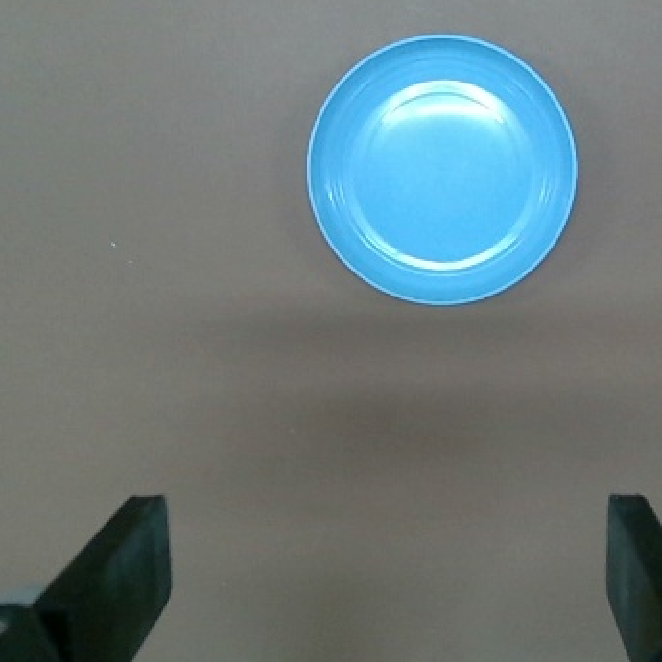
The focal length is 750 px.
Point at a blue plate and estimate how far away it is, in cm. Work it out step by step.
Location: (442, 169)
Opposite edges: (306, 170), (578, 170)
Apparent span = 578 − 306 = 272 px
True span ≈ 20.0 cm
Depth = focal length × true span ÷ apparent span = 750 × 20.0 ÷ 272 = 55.1 cm
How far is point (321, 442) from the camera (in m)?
0.595
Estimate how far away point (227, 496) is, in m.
0.601
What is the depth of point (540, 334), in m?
0.585
